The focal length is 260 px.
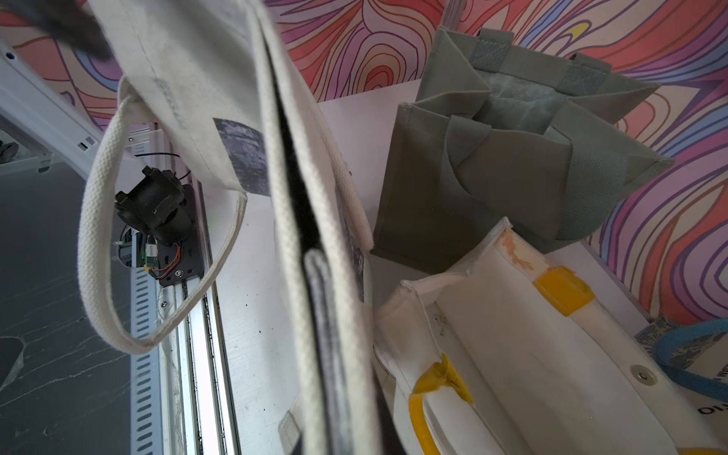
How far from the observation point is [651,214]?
0.454 meters

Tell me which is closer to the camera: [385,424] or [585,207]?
[385,424]

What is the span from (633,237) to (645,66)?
0.278m

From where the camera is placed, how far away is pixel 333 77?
0.715 meters

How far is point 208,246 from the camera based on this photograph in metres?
0.490

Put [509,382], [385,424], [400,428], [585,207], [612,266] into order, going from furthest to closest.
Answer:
[612,266], [509,382], [400,428], [585,207], [385,424]

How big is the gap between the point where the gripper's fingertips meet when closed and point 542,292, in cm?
27.0

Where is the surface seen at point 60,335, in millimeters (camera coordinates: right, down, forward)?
(-462, 161, 403)

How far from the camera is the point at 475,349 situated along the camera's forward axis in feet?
1.306

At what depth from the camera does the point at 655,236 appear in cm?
45.9

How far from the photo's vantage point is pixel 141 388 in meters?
0.378

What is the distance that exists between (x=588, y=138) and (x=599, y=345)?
7.79 inches

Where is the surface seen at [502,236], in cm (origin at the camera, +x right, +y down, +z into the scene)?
(17.0, 1.0, 28.7)

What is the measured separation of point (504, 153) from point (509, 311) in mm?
181

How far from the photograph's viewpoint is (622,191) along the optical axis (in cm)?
26.2

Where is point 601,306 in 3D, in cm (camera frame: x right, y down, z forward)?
(23.3, 6.9, 23.8)

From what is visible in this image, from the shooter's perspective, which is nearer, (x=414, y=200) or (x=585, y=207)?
(x=585, y=207)

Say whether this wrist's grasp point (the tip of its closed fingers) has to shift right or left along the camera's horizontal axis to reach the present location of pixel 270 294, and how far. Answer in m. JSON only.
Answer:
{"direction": "left", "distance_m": 0.145}

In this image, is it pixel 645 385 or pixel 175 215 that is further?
pixel 175 215

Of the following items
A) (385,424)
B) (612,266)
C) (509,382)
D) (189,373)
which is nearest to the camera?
(385,424)

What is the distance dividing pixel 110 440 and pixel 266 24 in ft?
1.727

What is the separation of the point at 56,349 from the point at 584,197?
2.414 ft

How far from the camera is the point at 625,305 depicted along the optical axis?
477mm

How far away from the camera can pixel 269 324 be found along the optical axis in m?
0.428

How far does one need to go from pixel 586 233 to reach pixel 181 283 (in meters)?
0.589

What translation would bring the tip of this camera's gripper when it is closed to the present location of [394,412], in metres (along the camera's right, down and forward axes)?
(0.054, 0.169, 0.229)

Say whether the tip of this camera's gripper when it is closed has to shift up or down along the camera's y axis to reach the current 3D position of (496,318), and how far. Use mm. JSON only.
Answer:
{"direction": "down", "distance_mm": 63}
